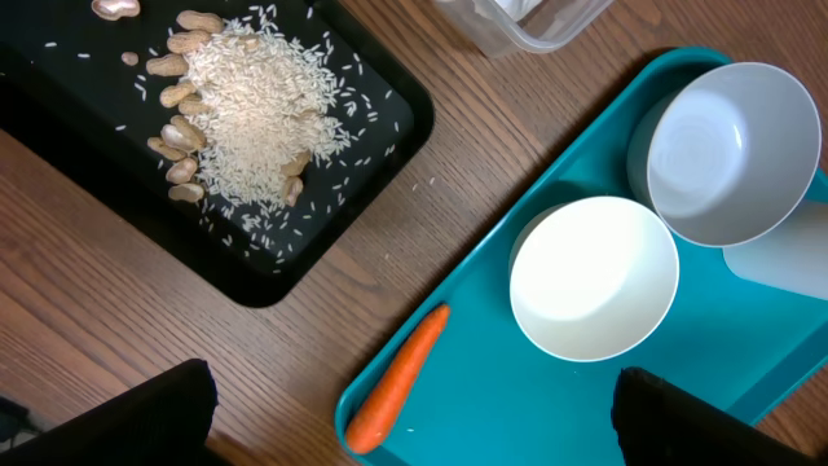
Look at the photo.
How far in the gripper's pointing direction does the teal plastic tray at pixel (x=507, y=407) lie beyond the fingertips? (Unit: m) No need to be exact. About 0.19 metres, forward only.
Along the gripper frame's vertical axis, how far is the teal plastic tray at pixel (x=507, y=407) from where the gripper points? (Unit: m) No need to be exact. Move the gripper 0.22 metres down.
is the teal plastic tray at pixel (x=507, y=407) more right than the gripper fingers Yes
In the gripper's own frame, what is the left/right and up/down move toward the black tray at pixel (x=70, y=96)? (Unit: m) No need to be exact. You'd move 0.23 metres to the left and 0.03 metres up.
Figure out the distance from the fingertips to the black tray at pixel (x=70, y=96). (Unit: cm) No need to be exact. The gap is 32 centimetres.
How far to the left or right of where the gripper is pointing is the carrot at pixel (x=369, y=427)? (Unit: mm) Just about 35 millimetres to the left.
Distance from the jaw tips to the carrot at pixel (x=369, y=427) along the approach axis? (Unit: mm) The carrot at pixel (x=369, y=427) is 152 millimetres ahead.
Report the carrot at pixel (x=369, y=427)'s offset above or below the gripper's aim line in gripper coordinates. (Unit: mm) The up/down move of the end effector in its own frame that lines it up with the carrot at pixel (x=369, y=427) is 203 millimetres down.
